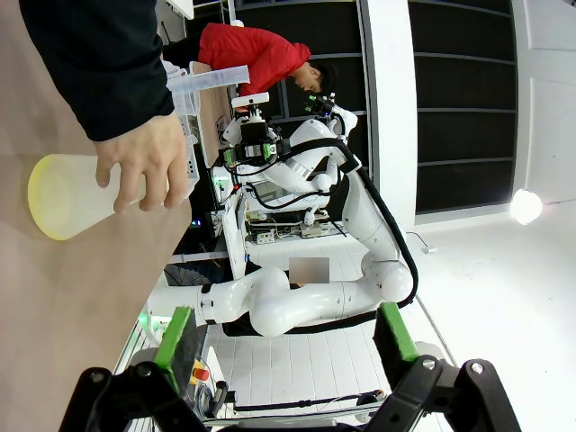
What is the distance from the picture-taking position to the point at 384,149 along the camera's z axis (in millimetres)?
4569

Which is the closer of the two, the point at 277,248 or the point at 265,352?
the point at 265,352

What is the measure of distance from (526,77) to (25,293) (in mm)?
6249

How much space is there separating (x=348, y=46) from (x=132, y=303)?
15.642 feet

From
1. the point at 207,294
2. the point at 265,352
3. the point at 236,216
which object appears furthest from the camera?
the point at 265,352

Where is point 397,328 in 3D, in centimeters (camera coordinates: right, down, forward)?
(4.3, 4.2, 11.7)

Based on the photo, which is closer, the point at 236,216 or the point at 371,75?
the point at 236,216

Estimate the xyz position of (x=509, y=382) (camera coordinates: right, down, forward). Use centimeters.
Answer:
(200.4, 144.9, 217.3)

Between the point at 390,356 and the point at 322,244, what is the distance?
15.508 feet

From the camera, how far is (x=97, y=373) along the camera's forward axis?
8.6cm

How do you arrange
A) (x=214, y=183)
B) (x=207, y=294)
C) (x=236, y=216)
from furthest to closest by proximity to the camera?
1. (x=236, y=216)
2. (x=214, y=183)
3. (x=207, y=294)

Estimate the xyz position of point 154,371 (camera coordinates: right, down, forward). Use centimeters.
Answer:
(-4.3, 4.9, 9.3)

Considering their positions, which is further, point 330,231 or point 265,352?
point 330,231

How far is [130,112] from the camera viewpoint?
256mm

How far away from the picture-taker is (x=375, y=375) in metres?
2.66

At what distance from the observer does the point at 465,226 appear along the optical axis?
15.886ft

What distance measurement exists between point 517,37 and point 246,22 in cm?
452.0

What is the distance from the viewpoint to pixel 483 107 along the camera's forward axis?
440.7 centimetres

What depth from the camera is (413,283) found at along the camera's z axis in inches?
31.28

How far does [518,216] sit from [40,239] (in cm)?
346.1

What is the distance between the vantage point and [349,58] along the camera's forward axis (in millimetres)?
4328

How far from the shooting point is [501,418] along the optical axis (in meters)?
0.07

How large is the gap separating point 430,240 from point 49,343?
496.3 centimetres
